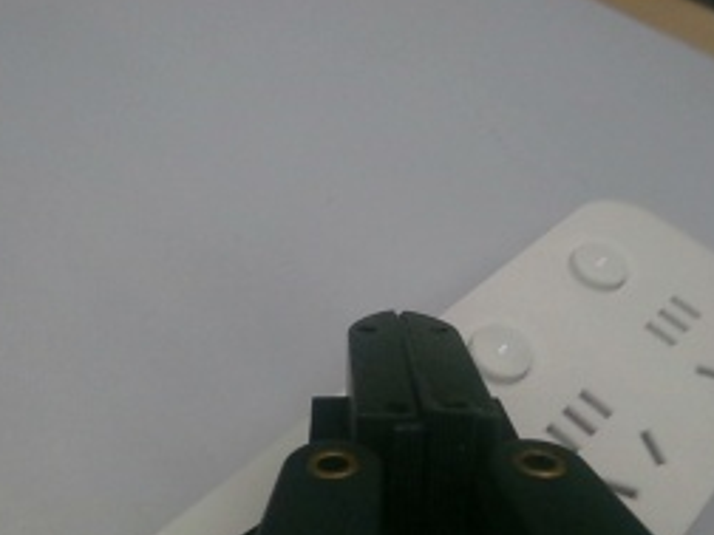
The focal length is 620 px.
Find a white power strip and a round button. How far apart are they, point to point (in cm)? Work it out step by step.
White power strip: pixel (650, 341), depth ~ 14.7 cm
Round button: pixel (502, 352), depth ~ 14.0 cm
Offset in the image plane ~ 3.8 cm
Depth offset = 14.7 - 14.0 = 0.7 cm
Straight-line distance = sqrt(offset in the image plane**2 + depth offset**2) = sqrt(3.8**2 + 0.7**2) = 3.9 cm
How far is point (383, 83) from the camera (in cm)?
25.9
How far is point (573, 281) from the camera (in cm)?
15.7
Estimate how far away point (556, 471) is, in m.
0.07
